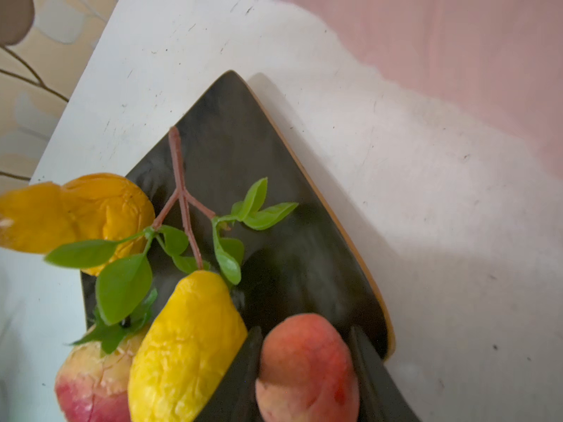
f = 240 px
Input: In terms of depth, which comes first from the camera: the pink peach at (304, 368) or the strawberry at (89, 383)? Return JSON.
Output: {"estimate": "pink peach"}
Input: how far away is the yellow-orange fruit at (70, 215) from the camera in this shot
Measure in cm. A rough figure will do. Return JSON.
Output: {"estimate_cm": 15}
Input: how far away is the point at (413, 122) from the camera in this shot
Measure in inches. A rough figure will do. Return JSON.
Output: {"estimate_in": 5}
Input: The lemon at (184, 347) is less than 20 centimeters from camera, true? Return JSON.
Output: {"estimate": true}
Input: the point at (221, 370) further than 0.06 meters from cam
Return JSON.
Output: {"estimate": true}
